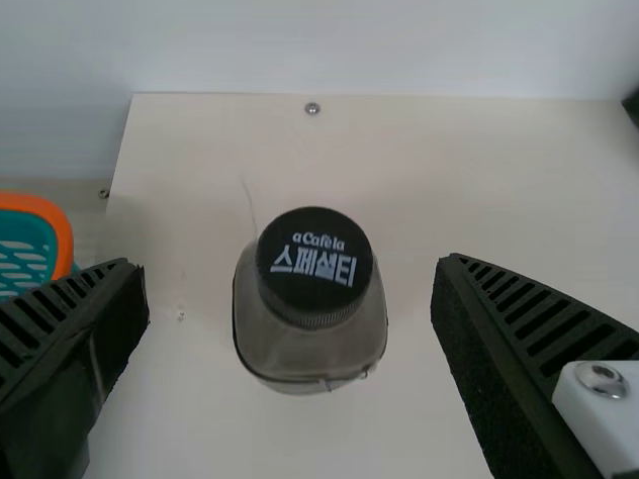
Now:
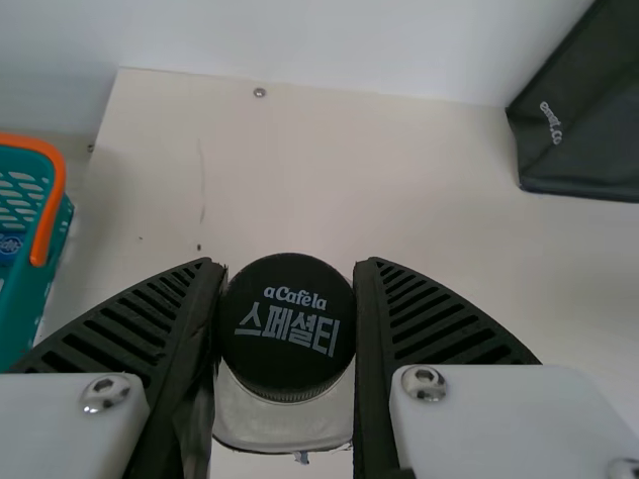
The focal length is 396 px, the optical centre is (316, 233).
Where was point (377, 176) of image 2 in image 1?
[480, 203]
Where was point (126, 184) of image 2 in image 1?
[155, 244]
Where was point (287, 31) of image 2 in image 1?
[350, 25]
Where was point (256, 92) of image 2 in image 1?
[308, 108]
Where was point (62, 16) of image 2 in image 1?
[58, 33]
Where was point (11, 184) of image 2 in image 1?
[5, 255]
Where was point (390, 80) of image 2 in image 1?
[477, 78]
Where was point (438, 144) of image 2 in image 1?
[547, 154]
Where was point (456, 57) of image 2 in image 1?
[570, 39]
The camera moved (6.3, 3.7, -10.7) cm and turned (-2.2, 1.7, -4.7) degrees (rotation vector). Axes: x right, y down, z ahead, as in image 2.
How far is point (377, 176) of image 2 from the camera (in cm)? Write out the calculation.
Match in image 1: (480, 203)
Lens distortion: small
Corrected for the turn = (480, 203) rotated by (2.2, -1.7, 4.7) degrees = (469, 201)
Parallax in x = 469 - 377 = 92 px
Pixels from centre = 469 - 316 = 153 px
Depth = (focal length · move right - pixels from centre · move ahead) / parallax = (396 · 6.3 - 153 · (-10.7)) / 92 = (2494.8 - (-1637.1)) / 92 = 4131.9 / 92 = 44.9 cm
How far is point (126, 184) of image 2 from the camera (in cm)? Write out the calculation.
Match in image 1: (155, 244)
Lens distortion: small
Corrected for the turn = (155, 244) rotated by (2.2, -1.7, 4.7) degrees = (141, 215)
Parallax in y = 215 - 184 = 31 px
Pixels from centre = 215 - 233 = -18 px
Depth = (focal length · move down - pixels from centre · move ahead) / parallax = (396 · 3.7 - (-18) · (-10.7)) / 31 = (1465.2 - 192.6) / 31 = 1272.6 / 31 = 41.1 cm
